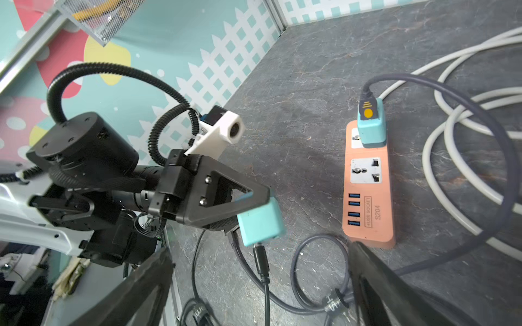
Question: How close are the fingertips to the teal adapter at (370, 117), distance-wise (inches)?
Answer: 7.6

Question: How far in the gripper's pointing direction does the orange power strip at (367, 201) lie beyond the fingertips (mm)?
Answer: 107

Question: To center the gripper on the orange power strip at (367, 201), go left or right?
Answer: right

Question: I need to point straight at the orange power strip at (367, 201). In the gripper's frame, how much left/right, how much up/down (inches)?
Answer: right by 5.0, down by 2.0

